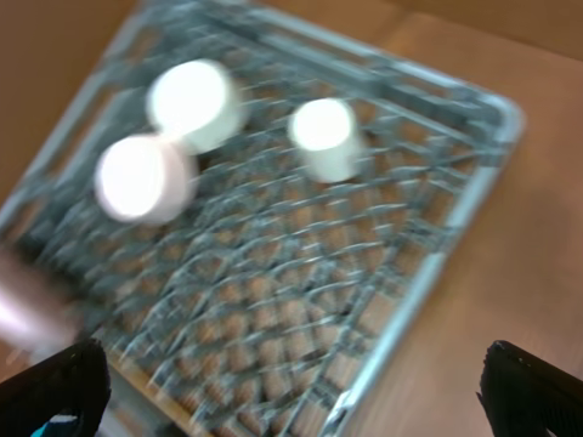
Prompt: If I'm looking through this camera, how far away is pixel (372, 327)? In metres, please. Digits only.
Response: 0.447

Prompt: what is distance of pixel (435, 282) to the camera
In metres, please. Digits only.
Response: 0.448

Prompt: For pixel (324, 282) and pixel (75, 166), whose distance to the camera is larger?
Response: pixel (75, 166)

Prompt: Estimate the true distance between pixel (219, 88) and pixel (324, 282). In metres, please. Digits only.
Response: 0.266

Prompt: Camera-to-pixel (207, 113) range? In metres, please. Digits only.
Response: 0.473

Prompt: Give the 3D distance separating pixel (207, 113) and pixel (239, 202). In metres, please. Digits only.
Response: 0.120

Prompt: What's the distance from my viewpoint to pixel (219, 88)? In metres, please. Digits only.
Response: 0.476

